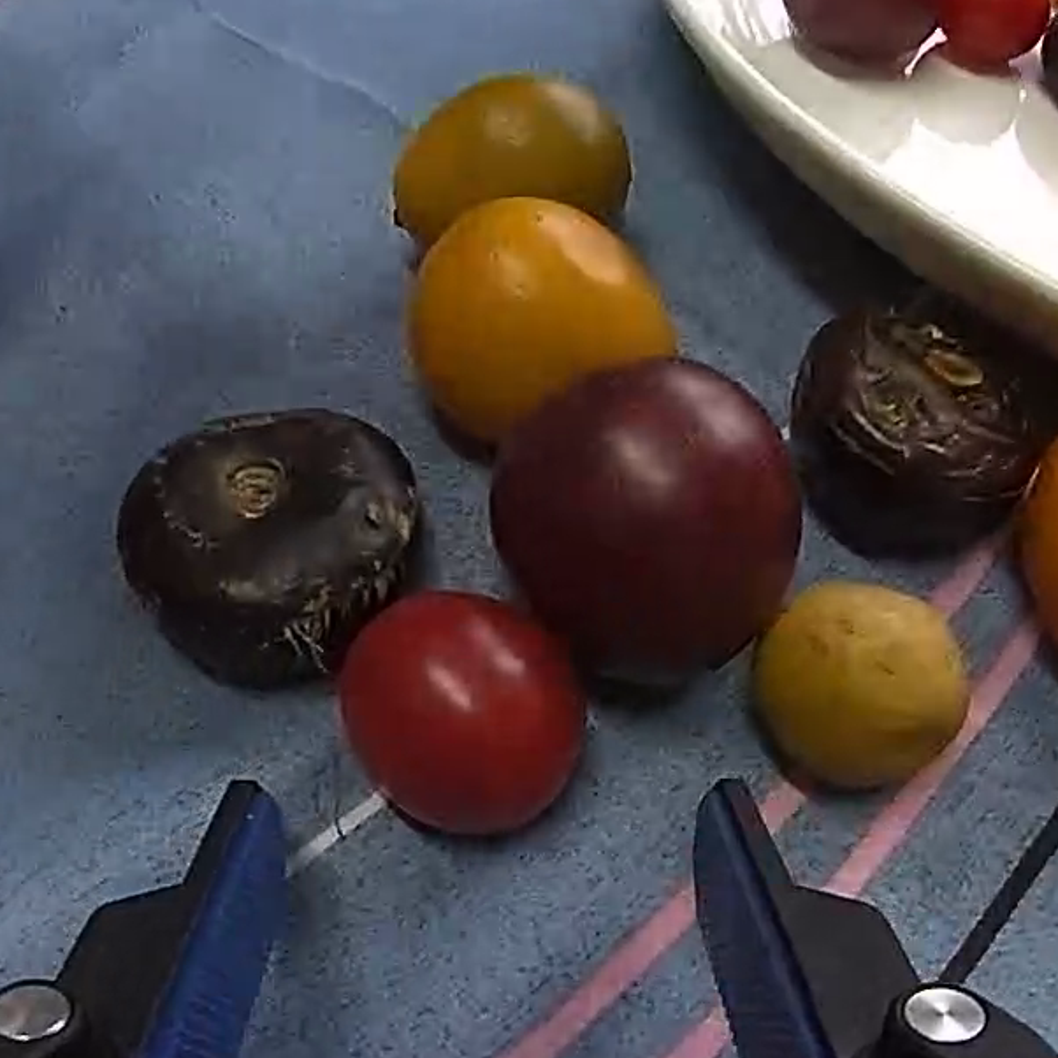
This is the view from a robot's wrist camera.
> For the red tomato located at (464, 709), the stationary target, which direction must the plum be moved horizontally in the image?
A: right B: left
B
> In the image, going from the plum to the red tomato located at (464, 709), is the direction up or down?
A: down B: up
A
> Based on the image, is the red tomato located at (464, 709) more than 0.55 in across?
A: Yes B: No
A
